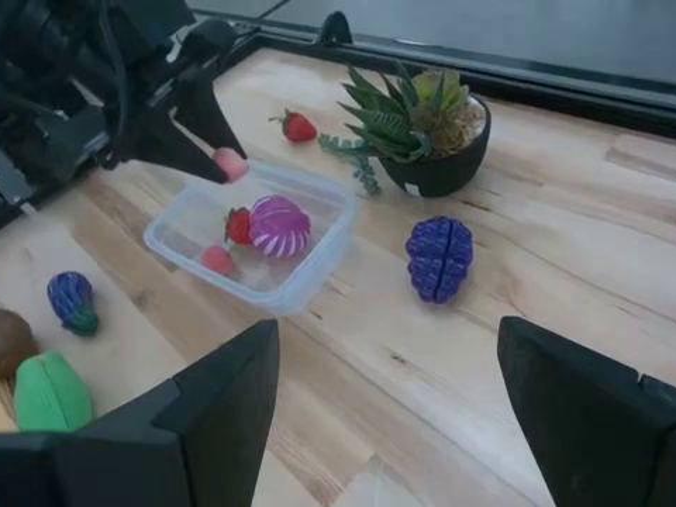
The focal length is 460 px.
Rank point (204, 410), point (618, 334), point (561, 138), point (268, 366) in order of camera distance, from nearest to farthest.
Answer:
point (204, 410), point (268, 366), point (618, 334), point (561, 138)

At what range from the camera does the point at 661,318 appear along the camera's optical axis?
0.29 m

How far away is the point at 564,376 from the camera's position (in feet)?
0.26

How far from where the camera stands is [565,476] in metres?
0.08

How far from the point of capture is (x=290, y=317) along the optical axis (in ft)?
1.21

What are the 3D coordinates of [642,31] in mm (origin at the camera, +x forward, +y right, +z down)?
(1802, 1228, -894)

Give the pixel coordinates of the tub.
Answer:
[318,264]

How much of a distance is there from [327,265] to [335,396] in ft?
0.39

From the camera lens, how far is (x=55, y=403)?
32.5 cm

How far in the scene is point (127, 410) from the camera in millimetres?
64

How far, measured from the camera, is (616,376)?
0.235ft

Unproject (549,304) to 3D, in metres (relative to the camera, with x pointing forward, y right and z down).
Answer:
(0.316, 0.149, 0.036)

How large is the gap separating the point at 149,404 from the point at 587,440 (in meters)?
0.07

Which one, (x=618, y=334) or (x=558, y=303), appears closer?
(x=618, y=334)

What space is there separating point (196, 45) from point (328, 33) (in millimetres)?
321

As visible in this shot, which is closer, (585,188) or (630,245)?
(630,245)

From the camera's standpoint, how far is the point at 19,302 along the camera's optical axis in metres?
0.47

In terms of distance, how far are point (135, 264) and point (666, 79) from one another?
6.177 feet

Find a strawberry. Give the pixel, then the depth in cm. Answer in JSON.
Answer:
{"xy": [235, 227], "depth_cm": 41.1}
